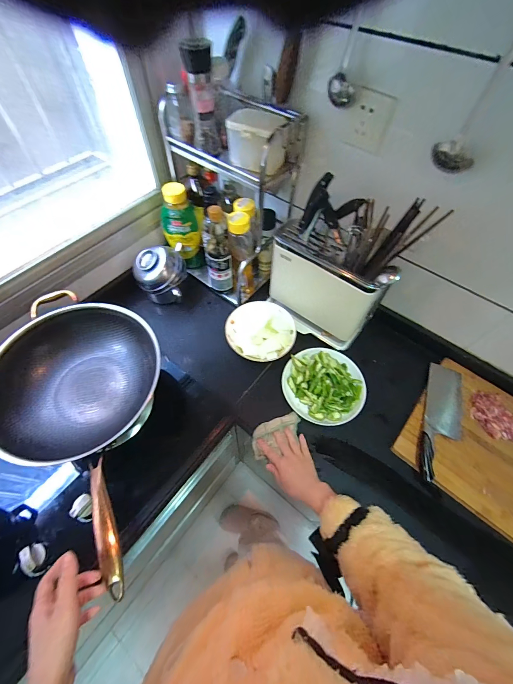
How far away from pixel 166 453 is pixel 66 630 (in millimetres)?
380

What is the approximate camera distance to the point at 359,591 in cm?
37.5

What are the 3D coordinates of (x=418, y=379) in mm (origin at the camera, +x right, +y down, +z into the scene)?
(409, 94, 726)

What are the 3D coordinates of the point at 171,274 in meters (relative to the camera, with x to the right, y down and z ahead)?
(-0.231, -0.184, 0.783)

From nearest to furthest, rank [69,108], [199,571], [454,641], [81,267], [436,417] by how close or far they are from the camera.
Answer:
[454,641]
[436,417]
[81,267]
[69,108]
[199,571]

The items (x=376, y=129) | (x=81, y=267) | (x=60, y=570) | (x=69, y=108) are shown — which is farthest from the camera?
(x=69, y=108)

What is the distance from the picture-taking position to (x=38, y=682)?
29.4 centimetres

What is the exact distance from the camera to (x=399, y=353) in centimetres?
75.6

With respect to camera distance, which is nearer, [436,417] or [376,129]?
[376,129]

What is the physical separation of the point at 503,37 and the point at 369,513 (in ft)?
2.22

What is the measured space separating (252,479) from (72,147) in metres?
1.45

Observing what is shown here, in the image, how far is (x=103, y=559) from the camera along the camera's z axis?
0.40 m

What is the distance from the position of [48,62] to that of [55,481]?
178.7 centimetres

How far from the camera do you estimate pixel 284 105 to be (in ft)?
1.94

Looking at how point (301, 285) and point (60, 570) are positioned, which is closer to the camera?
point (60, 570)

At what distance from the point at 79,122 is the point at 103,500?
46.83 inches

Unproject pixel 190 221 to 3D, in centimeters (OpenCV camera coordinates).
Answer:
(-17.8, -32.6, 77.6)

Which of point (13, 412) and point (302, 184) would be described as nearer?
point (13, 412)

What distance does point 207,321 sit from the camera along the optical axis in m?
0.84

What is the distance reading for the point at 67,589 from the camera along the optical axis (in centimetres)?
34.9

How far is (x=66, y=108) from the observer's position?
93.6 centimetres

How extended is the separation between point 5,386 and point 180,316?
1.388 feet

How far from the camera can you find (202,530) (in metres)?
1.23
